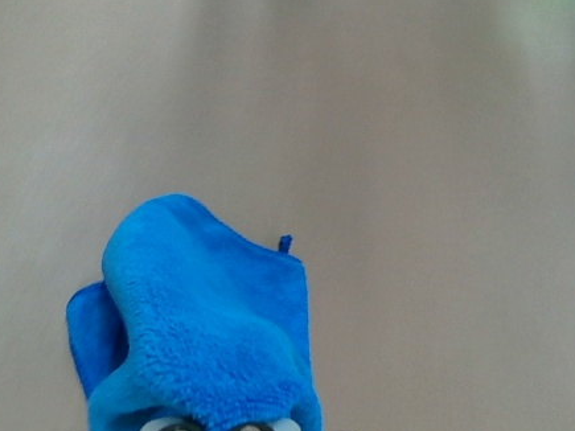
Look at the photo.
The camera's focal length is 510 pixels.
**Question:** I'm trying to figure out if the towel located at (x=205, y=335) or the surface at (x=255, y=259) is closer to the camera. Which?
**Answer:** the towel located at (x=205, y=335)

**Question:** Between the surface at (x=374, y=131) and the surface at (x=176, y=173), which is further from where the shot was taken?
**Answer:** the surface at (x=374, y=131)

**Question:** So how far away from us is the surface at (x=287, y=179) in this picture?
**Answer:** ~41.9 cm

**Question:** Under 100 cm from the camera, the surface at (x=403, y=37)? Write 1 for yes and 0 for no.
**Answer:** 1

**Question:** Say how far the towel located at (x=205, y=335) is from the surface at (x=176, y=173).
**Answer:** ~24.2 cm

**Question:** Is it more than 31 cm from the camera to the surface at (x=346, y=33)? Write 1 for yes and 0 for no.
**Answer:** 1

